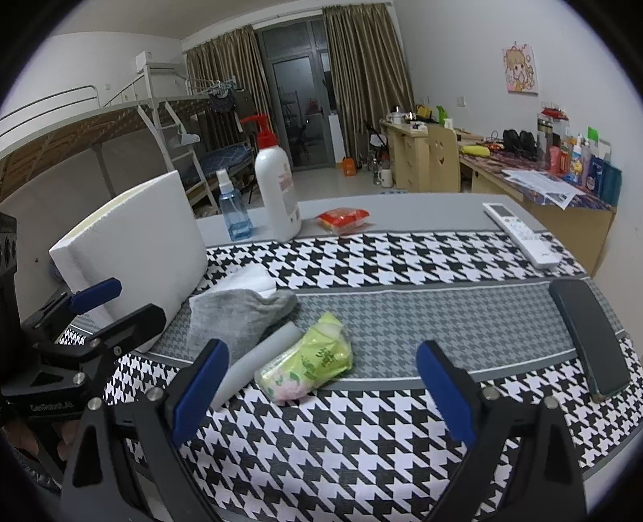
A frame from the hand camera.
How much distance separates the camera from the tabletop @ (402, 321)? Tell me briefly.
About 8.8 in from the camera.

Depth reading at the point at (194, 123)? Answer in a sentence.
It's roughly 120.2 in from the lens.

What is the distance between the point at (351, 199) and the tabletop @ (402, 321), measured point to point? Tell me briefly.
12.8 in or so.

